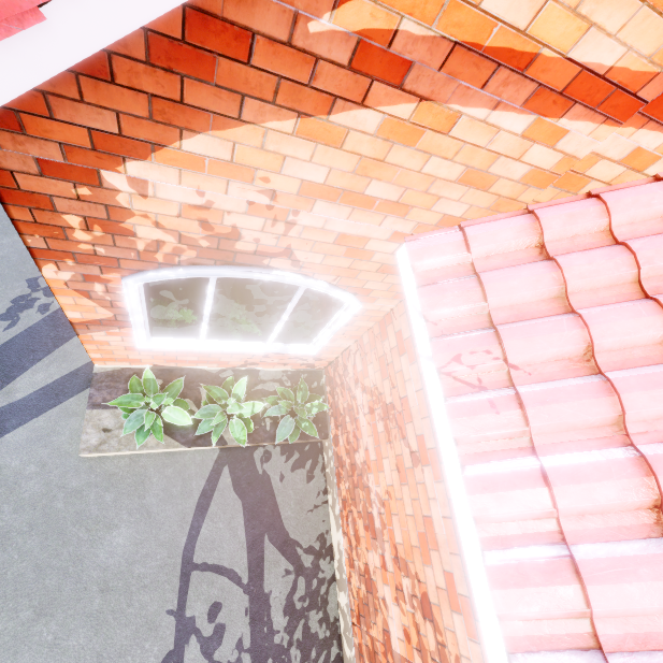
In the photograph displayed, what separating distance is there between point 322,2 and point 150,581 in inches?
195

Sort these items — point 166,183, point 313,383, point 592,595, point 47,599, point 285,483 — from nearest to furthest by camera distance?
point 592,595 < point 166,183 < point 47,599 < point 285,483 < point 313,383

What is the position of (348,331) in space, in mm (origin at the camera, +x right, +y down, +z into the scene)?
(194, -3, 3928)

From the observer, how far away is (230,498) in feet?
14.0

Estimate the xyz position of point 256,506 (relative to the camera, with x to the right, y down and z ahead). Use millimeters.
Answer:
(-952, 2207, 4351)

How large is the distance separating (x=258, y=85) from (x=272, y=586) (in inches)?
191

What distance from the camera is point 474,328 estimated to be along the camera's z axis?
2.11m

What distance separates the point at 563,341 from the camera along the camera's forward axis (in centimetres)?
190

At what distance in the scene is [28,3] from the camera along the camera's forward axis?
0.90 meters

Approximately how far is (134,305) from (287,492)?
10.1 feet

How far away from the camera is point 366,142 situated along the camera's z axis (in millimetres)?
1736

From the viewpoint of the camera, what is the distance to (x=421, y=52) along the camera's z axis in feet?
4.55

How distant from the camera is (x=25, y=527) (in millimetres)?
3476

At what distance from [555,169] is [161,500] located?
483 centimetres

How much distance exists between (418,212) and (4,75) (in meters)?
1.98

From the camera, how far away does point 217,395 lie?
4218 mm

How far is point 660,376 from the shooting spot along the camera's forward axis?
1.72 meters

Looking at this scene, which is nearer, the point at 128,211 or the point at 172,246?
the point at 128,211

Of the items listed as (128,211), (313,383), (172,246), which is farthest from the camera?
(313,383)

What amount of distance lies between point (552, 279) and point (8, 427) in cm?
531

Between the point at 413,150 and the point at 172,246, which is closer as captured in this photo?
the point at 413,150

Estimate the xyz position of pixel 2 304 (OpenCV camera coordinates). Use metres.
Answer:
(-4.04, -0.33, 4.18)
